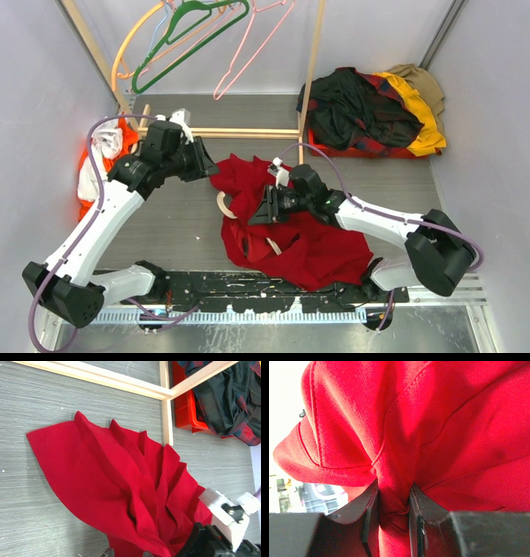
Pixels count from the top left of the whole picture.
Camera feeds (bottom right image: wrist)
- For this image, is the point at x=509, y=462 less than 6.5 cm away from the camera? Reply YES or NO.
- NO.
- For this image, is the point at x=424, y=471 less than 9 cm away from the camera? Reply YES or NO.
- NO.
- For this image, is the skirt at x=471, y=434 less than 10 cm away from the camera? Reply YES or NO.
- NO.
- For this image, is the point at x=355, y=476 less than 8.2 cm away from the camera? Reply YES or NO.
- NO.
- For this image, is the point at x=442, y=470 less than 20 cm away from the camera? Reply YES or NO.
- YES.
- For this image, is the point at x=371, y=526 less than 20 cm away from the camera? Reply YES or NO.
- YES.
